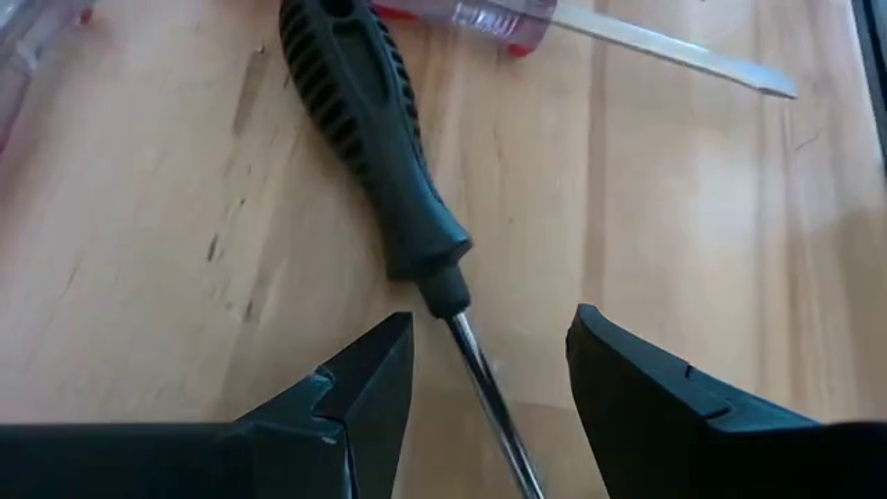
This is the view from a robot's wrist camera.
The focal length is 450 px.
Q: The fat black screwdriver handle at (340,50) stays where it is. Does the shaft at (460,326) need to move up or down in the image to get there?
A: up
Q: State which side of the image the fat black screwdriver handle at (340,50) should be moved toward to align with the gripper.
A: right
